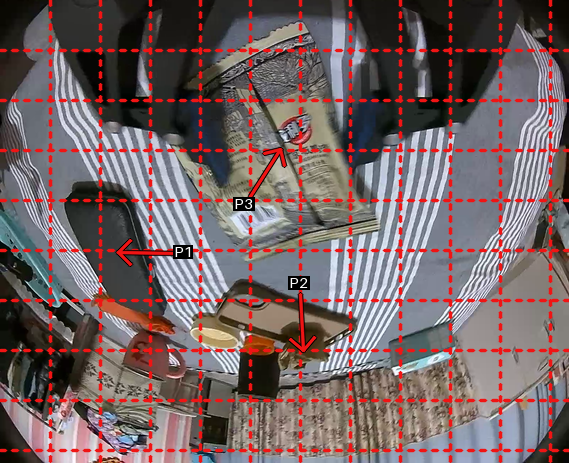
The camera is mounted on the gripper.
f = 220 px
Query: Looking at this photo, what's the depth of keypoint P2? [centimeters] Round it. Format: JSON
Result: {"answer_cm": 21}
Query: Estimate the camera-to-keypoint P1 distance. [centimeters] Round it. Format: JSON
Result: {"answer_cm": 14}
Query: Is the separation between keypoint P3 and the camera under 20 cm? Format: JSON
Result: {"answer": true}
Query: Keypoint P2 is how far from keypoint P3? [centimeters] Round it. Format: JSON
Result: {"answer_cm": 20}
